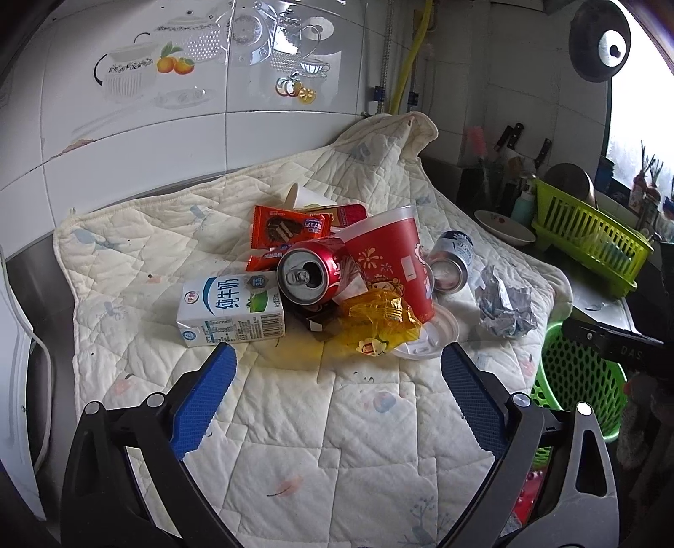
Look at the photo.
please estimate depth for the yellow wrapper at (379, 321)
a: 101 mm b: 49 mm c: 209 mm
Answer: c
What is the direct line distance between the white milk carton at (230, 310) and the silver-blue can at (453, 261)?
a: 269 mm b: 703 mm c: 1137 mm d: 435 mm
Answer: a
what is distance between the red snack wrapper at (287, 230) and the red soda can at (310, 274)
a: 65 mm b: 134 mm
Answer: b
